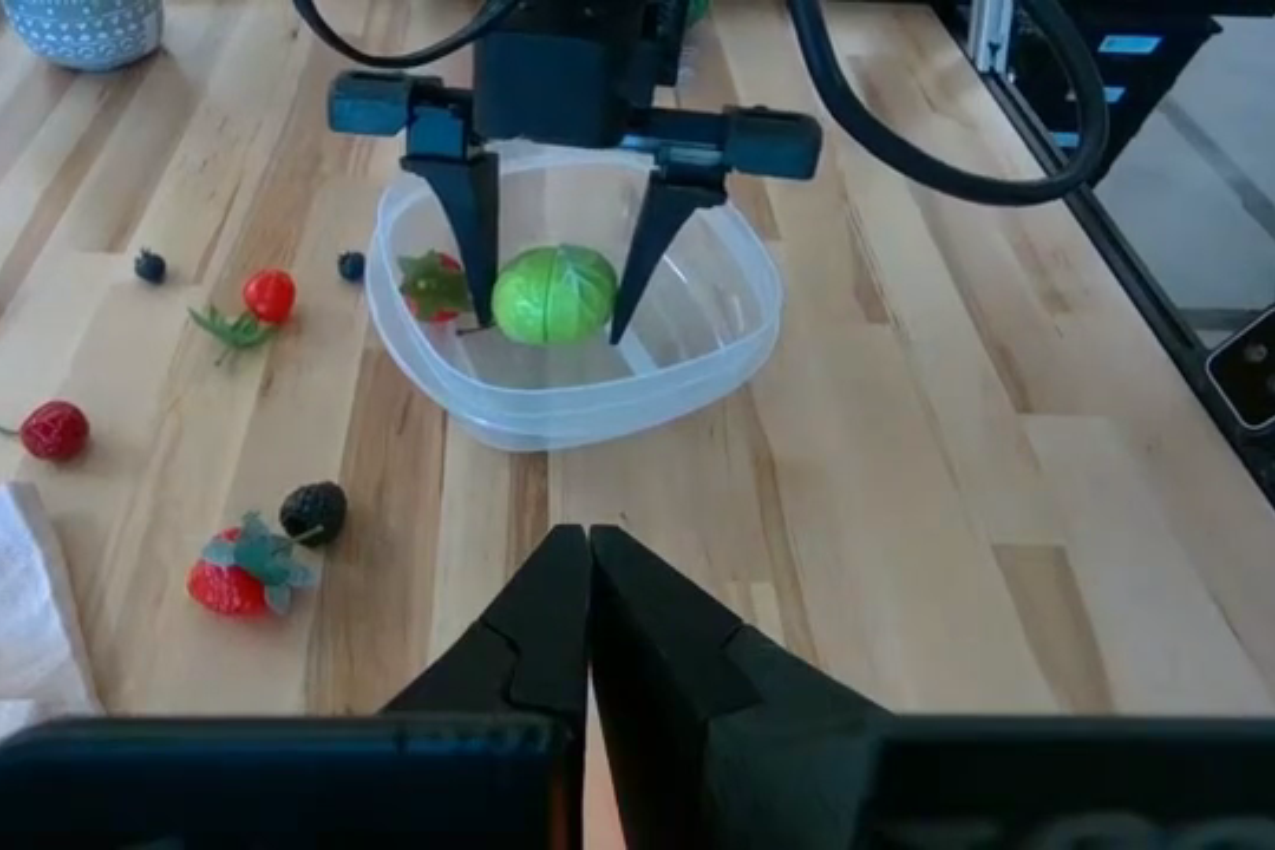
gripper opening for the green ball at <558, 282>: 4.7 centimetres
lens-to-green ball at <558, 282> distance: 29.5 centimetres
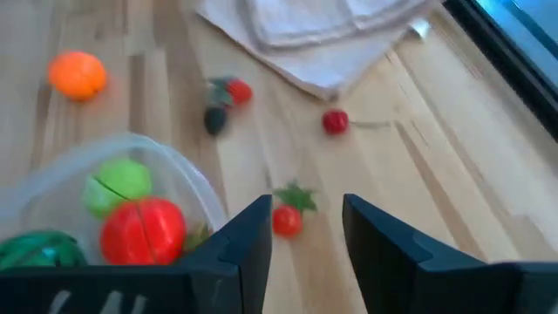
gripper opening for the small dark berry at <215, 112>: 2.1 centimetres
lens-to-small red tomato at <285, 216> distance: 22.8 centimetres
